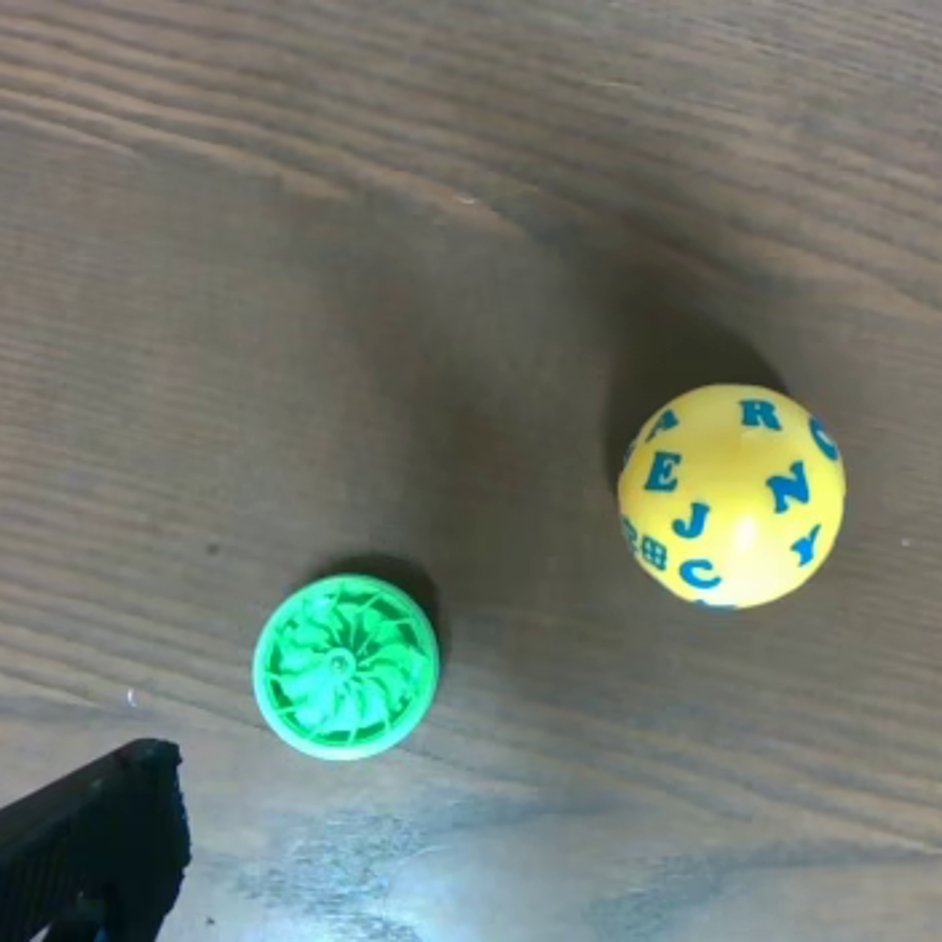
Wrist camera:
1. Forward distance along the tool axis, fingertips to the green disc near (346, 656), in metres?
0.129 metres
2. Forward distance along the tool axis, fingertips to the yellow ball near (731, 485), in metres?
0.134 metres
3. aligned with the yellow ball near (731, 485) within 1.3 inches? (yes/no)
no
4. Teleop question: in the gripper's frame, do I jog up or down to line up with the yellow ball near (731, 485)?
down
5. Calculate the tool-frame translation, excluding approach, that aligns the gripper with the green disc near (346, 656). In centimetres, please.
6.7 centimetres left, then 8.0 centimetres down
